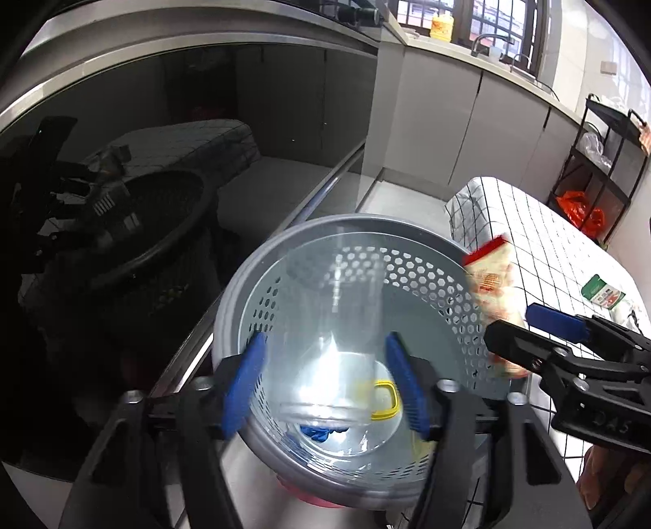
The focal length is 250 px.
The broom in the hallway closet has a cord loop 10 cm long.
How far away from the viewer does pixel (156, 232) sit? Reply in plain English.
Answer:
Pixel (156, 232) has a depth from the camera of 16.1 centimeters.
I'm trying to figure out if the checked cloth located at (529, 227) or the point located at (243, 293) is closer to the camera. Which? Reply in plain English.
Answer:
Depth-wise, of the checked cloth located at (529, 227) and the point located at (243, 293), the nearer is the point located at (243, 293).
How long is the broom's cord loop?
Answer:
10 cm
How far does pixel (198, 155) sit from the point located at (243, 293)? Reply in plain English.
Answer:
The distance separating the point located at (243, 293) and pixel (198, 155) is roughly 12.1 centimeters.
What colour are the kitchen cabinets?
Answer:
Grey
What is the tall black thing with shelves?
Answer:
It is a storage rack holding a few bags.
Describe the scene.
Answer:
A gripper with blue-tipped jaws reaches over a round perforated basket holding a clear container in a kitchen. A table covered with a checked cloth stands to the right, with a packet and other items on it. Grey cabinets, a sink tap and a black shelf rack are in the background.
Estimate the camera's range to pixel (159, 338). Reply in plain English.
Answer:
The estimated depth of pixel (159, 338) from the camera is 19.2 centimeters.
